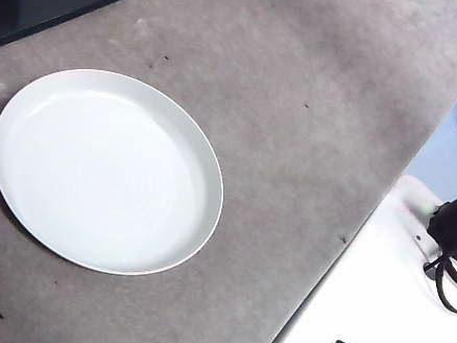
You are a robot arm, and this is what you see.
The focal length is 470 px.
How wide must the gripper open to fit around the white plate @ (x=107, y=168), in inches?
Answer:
It measures about 7.3 in.
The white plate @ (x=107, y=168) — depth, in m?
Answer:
Looks like 0.387 m.
